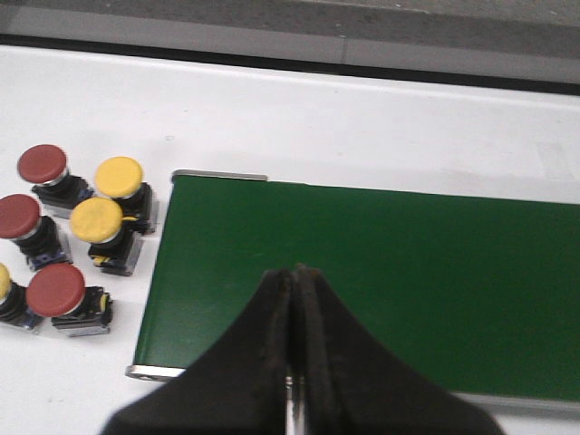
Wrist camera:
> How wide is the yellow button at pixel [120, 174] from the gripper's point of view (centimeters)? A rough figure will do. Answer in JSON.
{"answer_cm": 4}
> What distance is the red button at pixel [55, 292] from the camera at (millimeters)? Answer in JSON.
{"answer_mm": 302}
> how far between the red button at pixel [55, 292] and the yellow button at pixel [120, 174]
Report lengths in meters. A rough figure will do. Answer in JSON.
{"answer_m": 0.10}
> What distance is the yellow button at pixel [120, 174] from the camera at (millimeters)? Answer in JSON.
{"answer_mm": 353}
